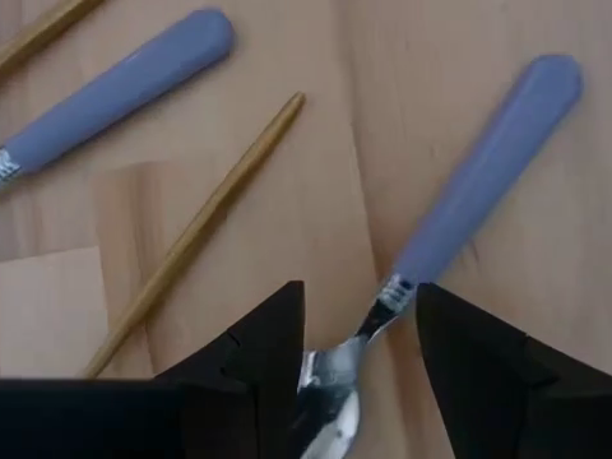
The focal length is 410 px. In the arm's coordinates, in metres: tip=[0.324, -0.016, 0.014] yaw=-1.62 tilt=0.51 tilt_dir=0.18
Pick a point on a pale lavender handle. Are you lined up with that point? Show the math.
Pale lavender handle: at (547, 89)
Going straight down, the gripper lands at: (371, 303)
Gap right in the image ≈ 0.058 m
Gap up in the image ≈ 0.067 m
Image right, in the arm's axes = (cos(yaw), sin(yaw)) = (cos(-1.62), sin(-1.62)) = (-0.049, -0.999)
Image up, in the arm's axes = (-sin(yaw), cos(yaw)) = (0.999, -0.049)
Move = gap right × image right + gap up × image up = 0.058 × (-0.049, -0.999) + 0.067 × (0.999, -0.049) = (0.064, -0.061) m
New position = tip + move = (0.324, -0.016) + (0.064, -0.061) = (0.388, -0.077) m
Distance to move = √(0.064² + (-0.061)²) = 0.088 m
Lined up (within 0.02 m)? 0.088 ≥ 0.02, so no
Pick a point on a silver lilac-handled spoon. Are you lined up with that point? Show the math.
Silver lilac-handled spoon: at (195, 42)
Going straight down, the gripper lands at: (371, 303)
Gap right in the image ≈ -0.057 m
Gap up in the image ≈ 0.088 m
Image right, in the arm's axes = (cos(yaw), sin(yaw)) = (cos(-1.62), sin(-1.62)) = (-0.049, -0.999)
Image up, in the arm's axes = (-sin(yaw), cos(yaw)) = (0.999, -0.049)
Move = gap right × image right + gap up × image up = -0.057 × (-0.049, -0.999) + 0.088 × (0.999, -0.049) = (0.091, 0.053) m
New position = tip + move = (0.324, -0.016) + (0.091, 0.053) = (0.415, 0.037) m
Distance to move = √(0.091² + 0.053²) = 0.105 m
Lined up (within 0.02 m)? 0.105 ≥ 0.02, so no
